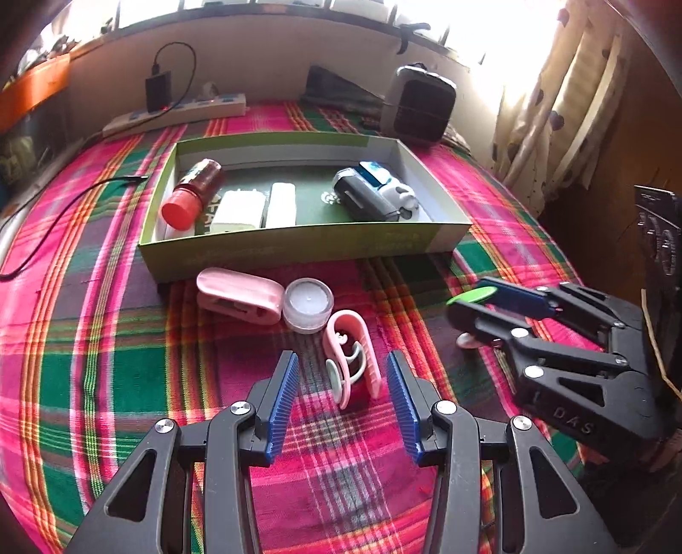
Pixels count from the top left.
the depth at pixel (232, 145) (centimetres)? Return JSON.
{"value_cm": 21.1}
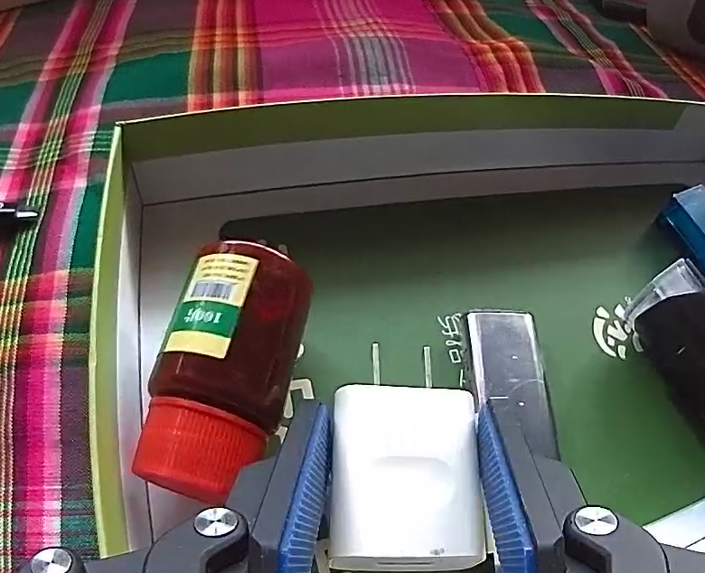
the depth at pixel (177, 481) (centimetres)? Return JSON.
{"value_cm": 10.3}
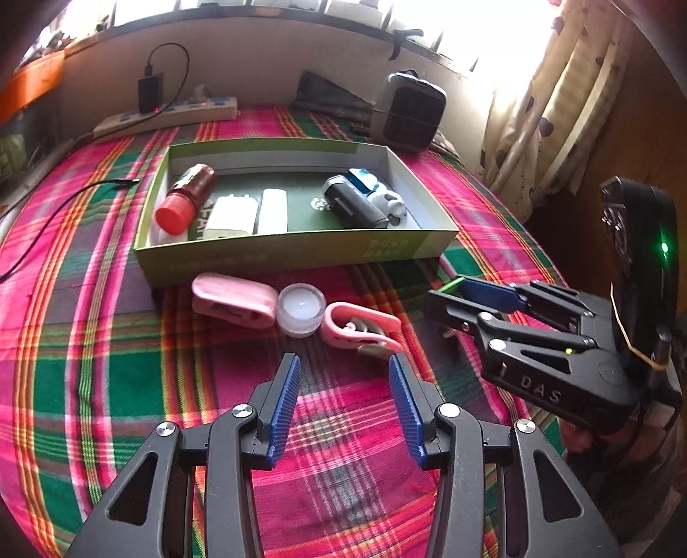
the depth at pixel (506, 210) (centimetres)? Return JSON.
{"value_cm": 38.6}
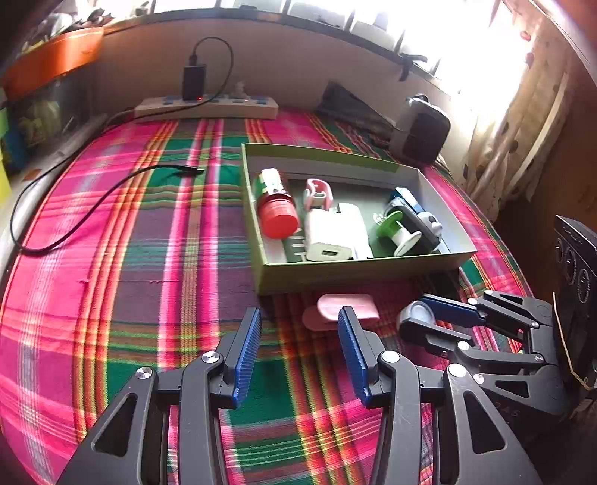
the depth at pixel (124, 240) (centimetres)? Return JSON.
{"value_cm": 14.4}
